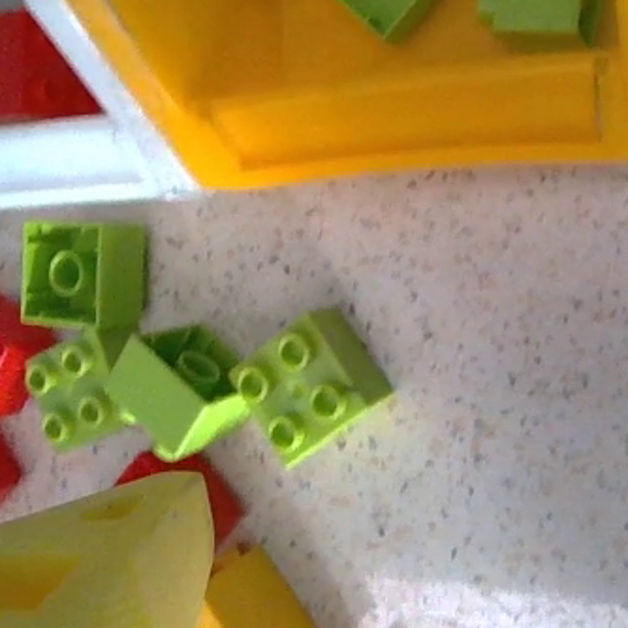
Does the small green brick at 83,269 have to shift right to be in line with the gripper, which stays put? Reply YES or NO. YES
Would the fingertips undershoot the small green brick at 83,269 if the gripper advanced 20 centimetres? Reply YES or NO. NO
